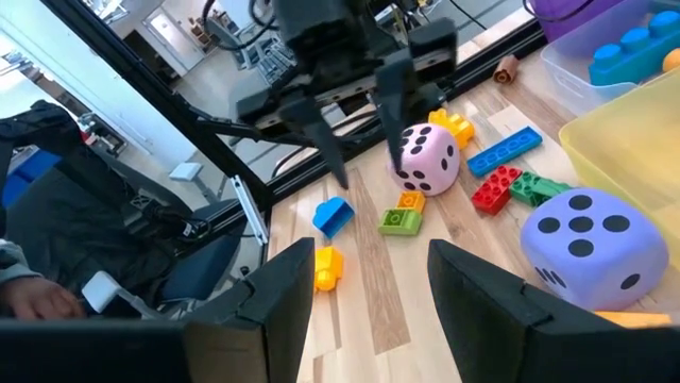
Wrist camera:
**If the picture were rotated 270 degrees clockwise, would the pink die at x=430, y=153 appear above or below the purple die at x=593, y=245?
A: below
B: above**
A

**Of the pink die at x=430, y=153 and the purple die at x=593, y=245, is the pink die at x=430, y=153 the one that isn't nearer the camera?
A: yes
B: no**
A

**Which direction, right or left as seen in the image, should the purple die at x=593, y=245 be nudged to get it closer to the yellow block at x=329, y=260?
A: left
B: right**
A

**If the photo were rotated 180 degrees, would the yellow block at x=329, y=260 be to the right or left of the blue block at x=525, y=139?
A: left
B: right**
B

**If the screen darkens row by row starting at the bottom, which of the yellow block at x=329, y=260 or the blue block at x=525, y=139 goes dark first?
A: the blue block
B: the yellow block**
B

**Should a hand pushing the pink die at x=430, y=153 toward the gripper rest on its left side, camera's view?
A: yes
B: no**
B

